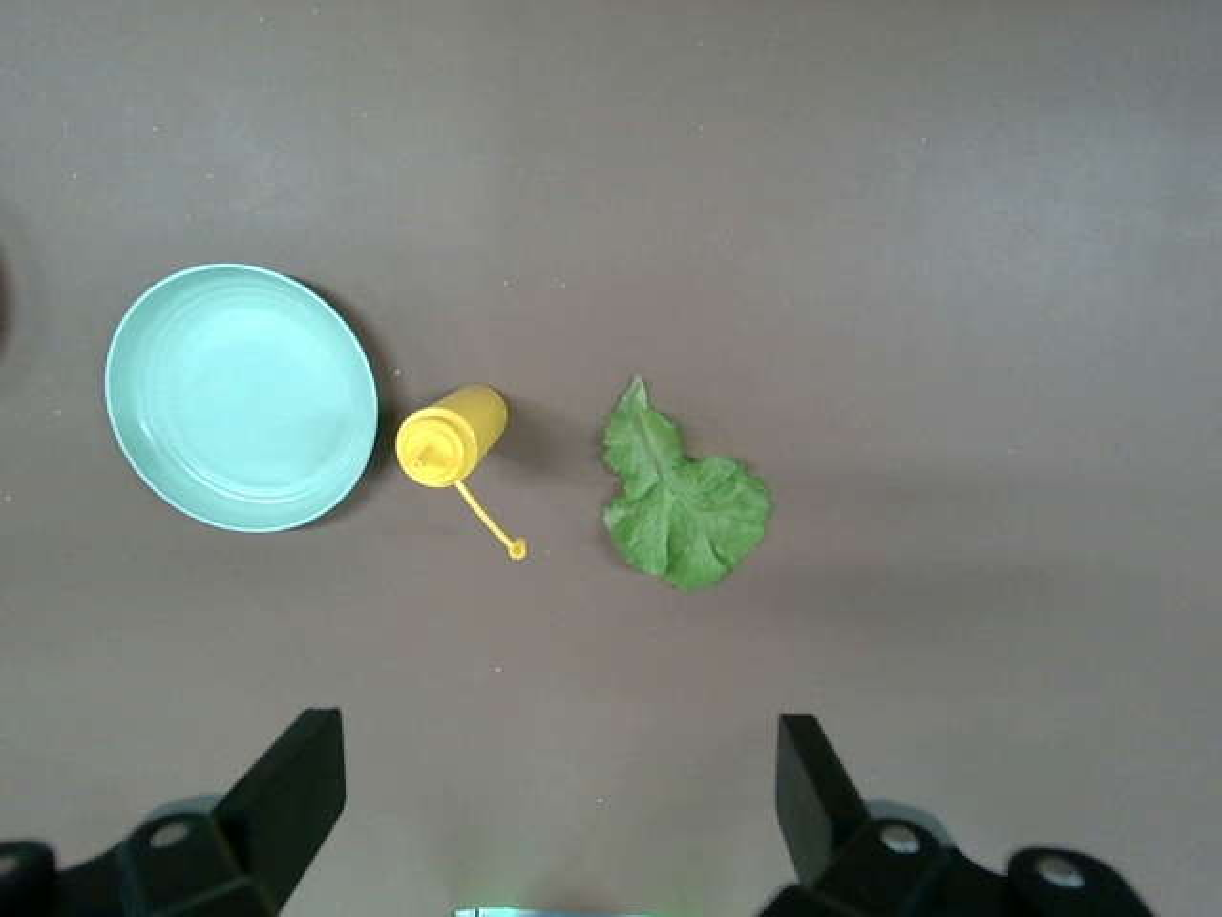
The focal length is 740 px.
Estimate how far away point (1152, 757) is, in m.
0.633
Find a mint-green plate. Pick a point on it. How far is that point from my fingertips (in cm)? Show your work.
Where the fingertips would meet: at (567, 731), depth ≈ 16.4 cm
Mint-green plate: at (239, 381), depth ≈ 55.5 cm
Forward = object depth - fingertip depth = 55.5 - 16.4 = 39.1 cm
Right of the fingertips ≈ -27.3 cm
Down from the fingertips ≈ -12.1 cm
Total distance = sqrt(forward^2 + right^2 + down^2) = sqrt(39.1^2 + (-27.3)^2 + (-12.1)^2) = 49.2 cm
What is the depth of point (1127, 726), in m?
0.626
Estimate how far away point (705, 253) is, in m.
0.539
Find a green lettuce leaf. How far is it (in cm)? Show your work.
Location: (690, 516)
Opposite edges: (605, 446), (740, 559)
Size in pixels = sqrt((740 - 605)^2 + (559 - 446)^2) = 176 px
Real size ≈ 14.0 cm
Distance from the camera = focal length * real size / size in pixels = 740 * 14.0 / 176 = 58.9 cm
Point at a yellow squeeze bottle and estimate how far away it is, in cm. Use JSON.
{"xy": [443, 440], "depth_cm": 41.5}
